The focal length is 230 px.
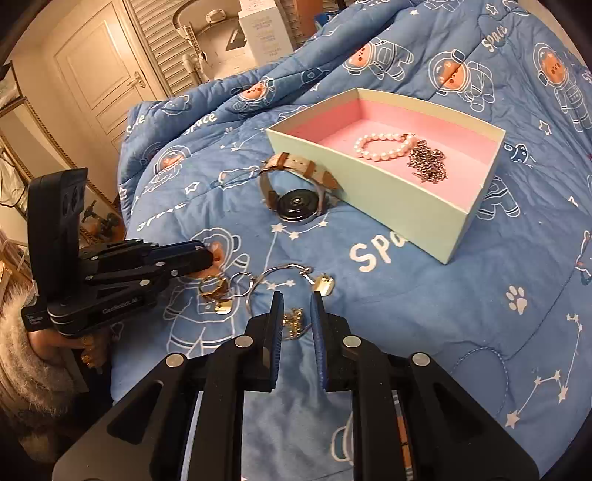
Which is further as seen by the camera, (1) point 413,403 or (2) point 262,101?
(2) point 262,101

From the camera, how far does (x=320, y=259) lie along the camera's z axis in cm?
16.0

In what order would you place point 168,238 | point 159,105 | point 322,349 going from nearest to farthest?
point 322,349, point 168,238, point 159,105

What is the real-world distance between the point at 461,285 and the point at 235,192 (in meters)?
0.22

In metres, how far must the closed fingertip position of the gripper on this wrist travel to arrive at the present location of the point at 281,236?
0.07

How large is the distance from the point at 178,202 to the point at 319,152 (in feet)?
0.61

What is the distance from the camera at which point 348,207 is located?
186 millimetres

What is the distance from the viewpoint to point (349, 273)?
146 millimetres

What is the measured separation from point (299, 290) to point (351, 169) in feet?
0.30

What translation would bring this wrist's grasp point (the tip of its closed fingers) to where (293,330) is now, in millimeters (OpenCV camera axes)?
(-2, 20, 2)

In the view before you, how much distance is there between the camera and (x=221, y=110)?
0.35 metres

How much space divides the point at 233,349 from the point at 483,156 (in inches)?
10.65

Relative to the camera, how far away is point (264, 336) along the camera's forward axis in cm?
8.4

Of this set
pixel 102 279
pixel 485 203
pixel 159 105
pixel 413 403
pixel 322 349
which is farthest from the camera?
pixel 159 105

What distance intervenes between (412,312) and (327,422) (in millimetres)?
80

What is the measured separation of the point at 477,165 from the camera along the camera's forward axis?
17.3 centimetres

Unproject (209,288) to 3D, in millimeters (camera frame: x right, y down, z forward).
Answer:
(-67, 39, 165)

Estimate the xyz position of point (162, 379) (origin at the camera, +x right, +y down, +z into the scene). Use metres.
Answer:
(-0.042, 0.045, 0.053)

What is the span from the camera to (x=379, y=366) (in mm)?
63

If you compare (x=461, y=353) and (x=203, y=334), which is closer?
(x=461, y=353)

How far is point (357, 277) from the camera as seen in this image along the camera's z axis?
0.14m

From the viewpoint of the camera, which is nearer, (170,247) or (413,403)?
(413,403)

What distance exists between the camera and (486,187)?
121 mm

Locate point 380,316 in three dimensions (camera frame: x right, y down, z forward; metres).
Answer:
(0.051, 0.046, 0.123)

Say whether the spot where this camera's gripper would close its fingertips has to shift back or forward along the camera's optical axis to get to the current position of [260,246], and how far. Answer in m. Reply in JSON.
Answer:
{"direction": "forward", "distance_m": 0.053}

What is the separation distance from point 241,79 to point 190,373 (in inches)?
18.01

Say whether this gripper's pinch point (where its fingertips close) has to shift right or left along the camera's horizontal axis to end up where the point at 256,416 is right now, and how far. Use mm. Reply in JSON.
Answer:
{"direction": "left", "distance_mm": 23}
